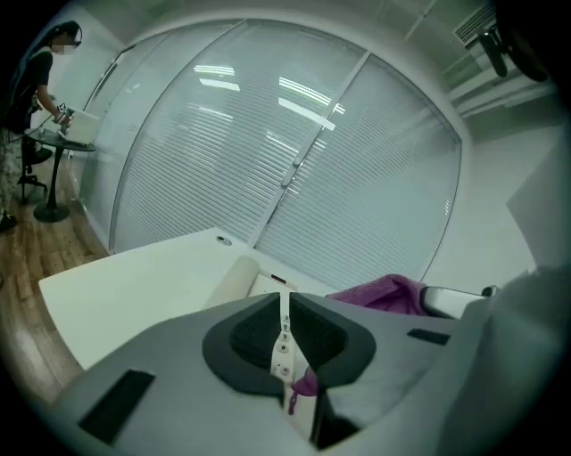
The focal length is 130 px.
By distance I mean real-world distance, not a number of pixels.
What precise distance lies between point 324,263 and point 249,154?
0.644 meters

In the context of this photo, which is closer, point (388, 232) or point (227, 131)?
point (227, 131)

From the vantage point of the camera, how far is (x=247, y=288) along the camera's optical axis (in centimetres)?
21.8

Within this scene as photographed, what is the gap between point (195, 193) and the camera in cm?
59.7

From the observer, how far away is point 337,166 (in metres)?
0.598

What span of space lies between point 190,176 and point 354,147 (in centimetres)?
85.3

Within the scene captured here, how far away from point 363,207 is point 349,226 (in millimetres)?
126

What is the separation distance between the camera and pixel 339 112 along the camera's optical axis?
559 millimetres

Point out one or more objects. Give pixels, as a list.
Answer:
- person (30, 79)

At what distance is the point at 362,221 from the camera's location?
24.80 inches

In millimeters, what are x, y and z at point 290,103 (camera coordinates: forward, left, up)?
(547, -22, 633)

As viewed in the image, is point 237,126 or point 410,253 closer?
point 237,126

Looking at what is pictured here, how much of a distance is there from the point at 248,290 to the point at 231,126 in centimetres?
74.0

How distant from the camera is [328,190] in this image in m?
0.612

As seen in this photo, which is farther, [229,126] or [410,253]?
[410,253]

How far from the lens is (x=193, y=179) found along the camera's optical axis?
1.930 feet

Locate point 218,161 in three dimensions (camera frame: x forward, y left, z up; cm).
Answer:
(58.1, 33.2, 32.1)

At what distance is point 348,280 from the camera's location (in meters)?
0.665
